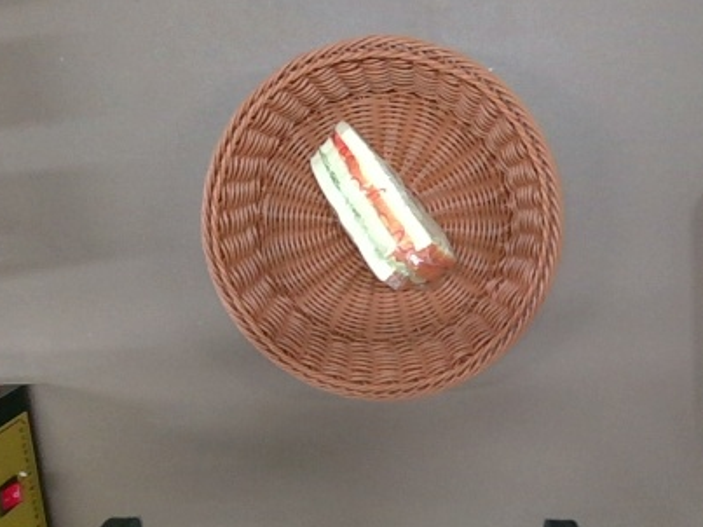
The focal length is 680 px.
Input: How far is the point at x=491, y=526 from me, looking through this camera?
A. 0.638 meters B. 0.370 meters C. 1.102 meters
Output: A.
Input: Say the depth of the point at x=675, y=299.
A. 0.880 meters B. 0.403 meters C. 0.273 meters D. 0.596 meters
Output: D.
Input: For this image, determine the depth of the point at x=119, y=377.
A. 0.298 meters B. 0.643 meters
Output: B.
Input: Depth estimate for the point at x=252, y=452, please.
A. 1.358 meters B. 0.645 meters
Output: B.
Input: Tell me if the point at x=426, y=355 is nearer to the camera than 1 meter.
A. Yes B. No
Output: A.
